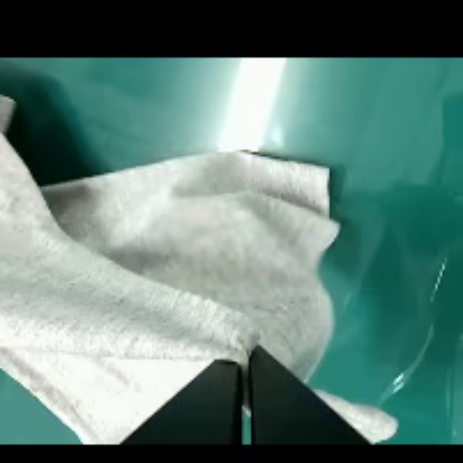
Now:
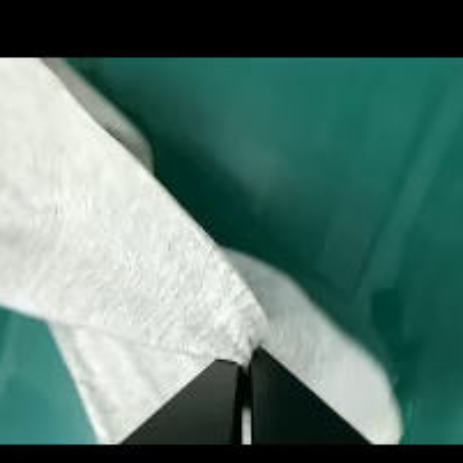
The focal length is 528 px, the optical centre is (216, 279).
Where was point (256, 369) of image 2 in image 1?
on the gripper
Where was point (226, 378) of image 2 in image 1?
on the gripper
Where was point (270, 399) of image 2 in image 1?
on the gripper
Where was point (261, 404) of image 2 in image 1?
on the gripper
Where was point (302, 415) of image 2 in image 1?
on the gripper
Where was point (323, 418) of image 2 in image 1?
on the gripper
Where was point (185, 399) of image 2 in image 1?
on the gripper
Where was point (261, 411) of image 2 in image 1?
on the gripper
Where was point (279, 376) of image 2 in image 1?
on the gripper
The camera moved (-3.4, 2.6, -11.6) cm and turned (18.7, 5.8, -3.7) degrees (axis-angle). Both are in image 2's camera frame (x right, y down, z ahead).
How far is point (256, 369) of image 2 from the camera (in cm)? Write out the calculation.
Same point in image 1: it moves with the camera, so can't triangulate
Estimated depth: about 14.5 cm
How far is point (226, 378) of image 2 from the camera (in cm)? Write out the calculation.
Same point in image 1: it moves with the camera, so can't triangulate
Estimated depth: about 13.6 cm
